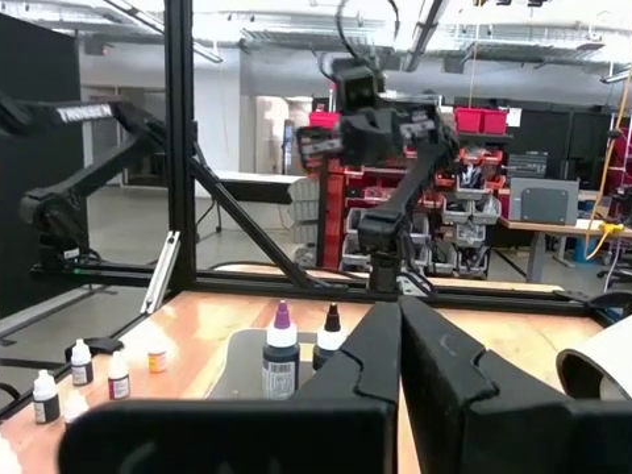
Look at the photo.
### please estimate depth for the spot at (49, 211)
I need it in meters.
Approx. 0.78 m.

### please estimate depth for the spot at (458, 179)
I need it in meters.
Approx. 2.16 m.

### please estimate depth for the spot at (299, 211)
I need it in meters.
Approx. 2.83 m.

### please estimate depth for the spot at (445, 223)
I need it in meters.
Approx. 2.23 m.

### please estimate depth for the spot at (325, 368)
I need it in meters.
Approx. 0.07 m.

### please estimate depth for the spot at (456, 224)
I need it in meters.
Approx. 2.22 m.

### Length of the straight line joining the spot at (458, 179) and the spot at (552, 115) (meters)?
Approx. 2.35 m.

